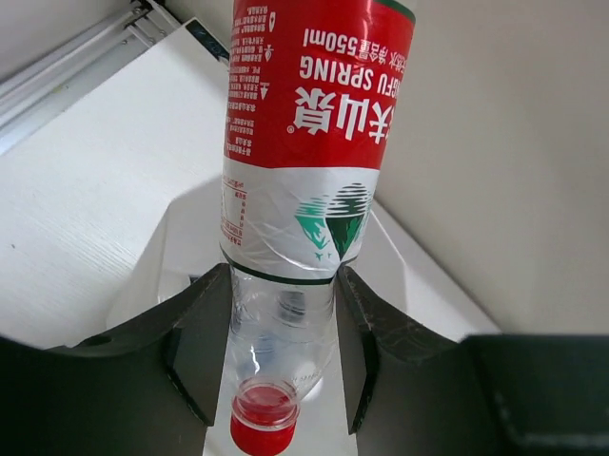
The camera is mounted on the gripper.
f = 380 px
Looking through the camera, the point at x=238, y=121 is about 0.124 m away.
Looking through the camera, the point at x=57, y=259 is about 0.421 m away.
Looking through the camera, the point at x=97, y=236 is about 0.453 m away.
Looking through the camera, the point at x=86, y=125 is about 0.480 m away.
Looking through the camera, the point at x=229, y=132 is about 0.130 m away.
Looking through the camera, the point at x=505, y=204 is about 0.649 m away.
